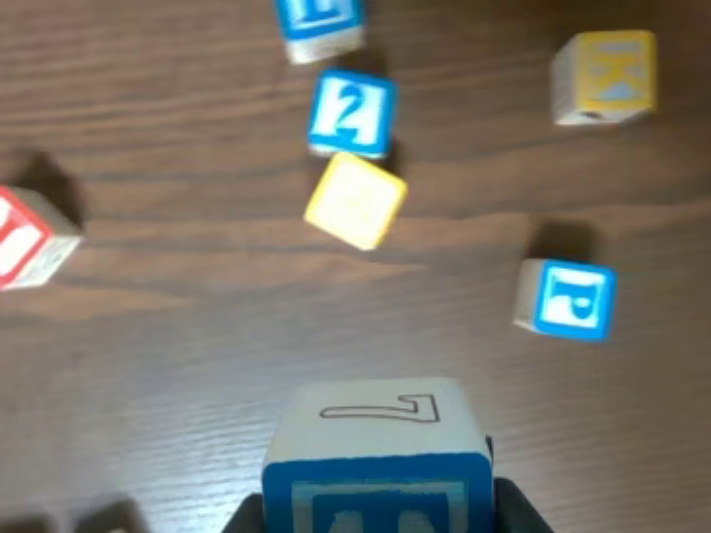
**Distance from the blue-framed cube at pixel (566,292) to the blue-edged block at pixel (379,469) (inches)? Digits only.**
7.7

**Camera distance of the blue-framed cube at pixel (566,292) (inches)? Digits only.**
10.1

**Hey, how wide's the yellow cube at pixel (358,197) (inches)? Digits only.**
1.2

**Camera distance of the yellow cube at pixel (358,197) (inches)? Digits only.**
9.9

